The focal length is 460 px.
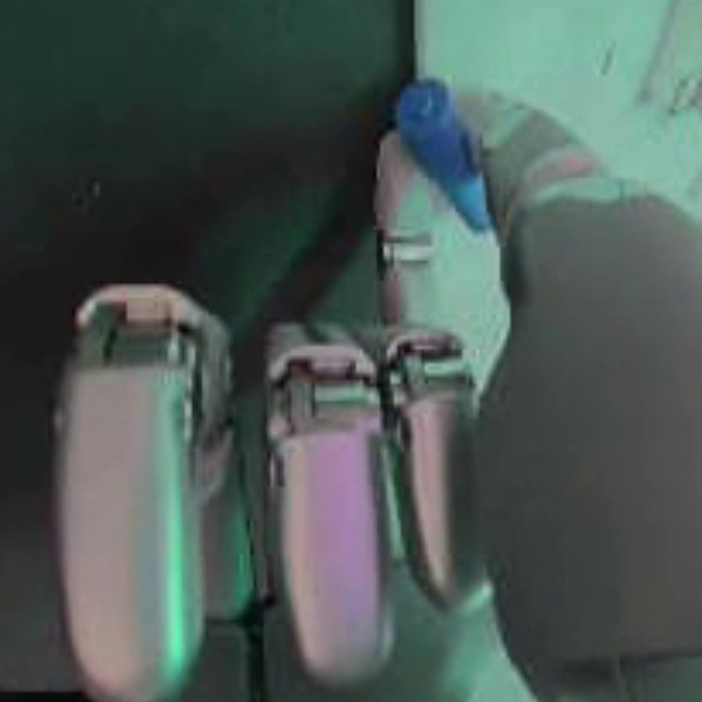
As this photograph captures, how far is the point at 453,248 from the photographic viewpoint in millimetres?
172

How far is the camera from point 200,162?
108 mm

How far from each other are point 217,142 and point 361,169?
4.2 cm

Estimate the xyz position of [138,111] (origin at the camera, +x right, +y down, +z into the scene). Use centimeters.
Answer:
(-4.8, -3.9, 9.3)

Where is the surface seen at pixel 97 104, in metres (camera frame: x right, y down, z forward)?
(-0.056, -0.038, 0.088)

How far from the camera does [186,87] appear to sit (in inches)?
3.68

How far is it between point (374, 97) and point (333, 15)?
24 mm

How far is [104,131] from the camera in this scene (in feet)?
0.305

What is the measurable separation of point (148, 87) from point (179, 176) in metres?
0.021

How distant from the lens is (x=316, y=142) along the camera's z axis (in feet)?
0.381

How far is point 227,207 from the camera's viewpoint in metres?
0.120

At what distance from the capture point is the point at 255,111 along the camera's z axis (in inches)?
4.07

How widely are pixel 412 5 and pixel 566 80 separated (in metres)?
0.066

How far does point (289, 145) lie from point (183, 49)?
34 millimetres

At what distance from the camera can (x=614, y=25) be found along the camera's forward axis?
4.67 inches

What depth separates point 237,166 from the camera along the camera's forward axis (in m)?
0.112

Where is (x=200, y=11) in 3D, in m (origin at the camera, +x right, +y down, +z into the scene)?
(-0.034, -0.052, 0.083)
